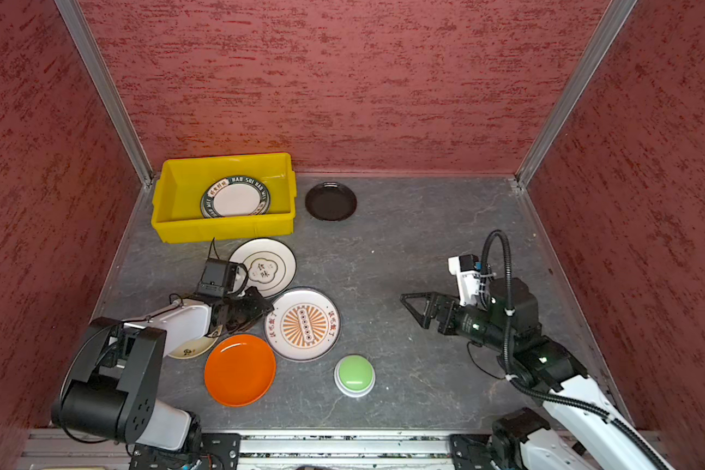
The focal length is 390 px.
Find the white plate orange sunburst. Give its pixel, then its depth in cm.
(300, 324), 92.5 cm
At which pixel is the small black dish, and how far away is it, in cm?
(329, 200), 116.7 cm
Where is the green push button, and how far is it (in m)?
(354, 375), 0.832 m
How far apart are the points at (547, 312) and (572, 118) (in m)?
0.523
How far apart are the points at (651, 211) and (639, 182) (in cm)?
7.1
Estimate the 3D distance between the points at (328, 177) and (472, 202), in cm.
44.5
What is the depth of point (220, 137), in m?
1.171
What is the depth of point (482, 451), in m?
0.754
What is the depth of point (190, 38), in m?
0.941
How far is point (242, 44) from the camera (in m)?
0.950
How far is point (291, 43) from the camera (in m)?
0.946
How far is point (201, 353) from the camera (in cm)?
86.6
